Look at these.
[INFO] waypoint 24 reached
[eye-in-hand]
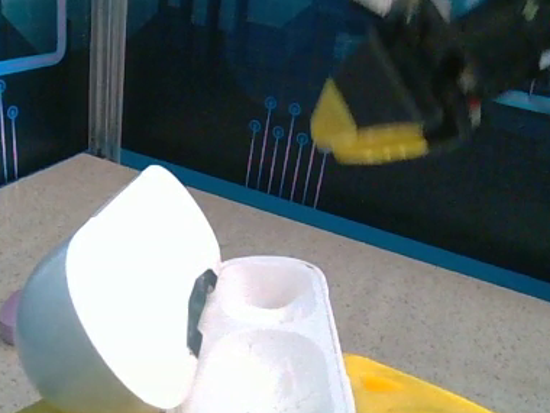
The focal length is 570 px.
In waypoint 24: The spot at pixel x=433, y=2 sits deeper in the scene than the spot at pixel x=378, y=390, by 22.7 cm.
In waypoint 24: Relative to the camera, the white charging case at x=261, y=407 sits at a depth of 6.3 cm.
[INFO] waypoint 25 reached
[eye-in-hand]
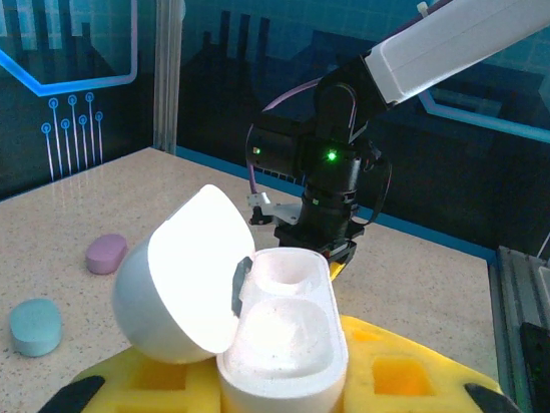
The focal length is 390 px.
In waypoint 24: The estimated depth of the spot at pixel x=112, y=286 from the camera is 6.0 cm.
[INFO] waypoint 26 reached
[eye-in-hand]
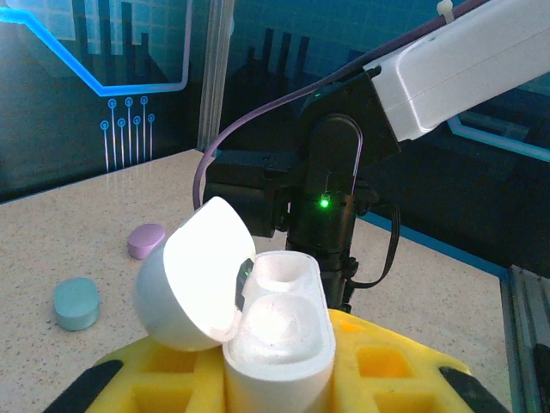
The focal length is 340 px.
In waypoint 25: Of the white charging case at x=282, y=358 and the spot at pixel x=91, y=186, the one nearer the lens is the white charging case at x=282, y=358.
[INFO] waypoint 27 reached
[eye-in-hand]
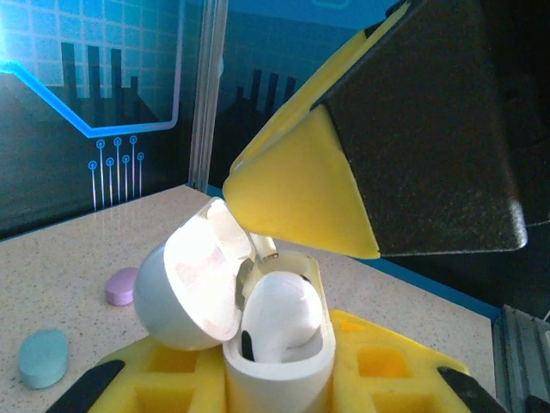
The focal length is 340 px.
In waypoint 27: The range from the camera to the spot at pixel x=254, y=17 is 69.9 cm.
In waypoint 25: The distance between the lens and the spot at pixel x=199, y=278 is 6.4 cm.
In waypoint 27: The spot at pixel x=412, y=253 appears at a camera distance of 7.2 cm.
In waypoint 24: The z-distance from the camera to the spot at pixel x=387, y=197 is 77.0 cm.
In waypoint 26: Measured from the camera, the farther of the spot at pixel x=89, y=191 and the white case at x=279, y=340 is the spot at pixel x=89, y=191.
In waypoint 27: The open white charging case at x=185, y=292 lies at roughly 5.4 cm from the camera.
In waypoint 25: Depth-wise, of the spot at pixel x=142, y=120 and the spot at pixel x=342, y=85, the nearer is the spot at pixel x=342, y=85.
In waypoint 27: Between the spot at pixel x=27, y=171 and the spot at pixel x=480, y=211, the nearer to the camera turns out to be the spot at pixel x=480, y=211.
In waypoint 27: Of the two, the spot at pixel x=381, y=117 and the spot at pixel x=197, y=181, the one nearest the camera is the spot at pixel x=381, y=117.
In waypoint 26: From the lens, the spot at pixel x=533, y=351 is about 43.6 cm away.
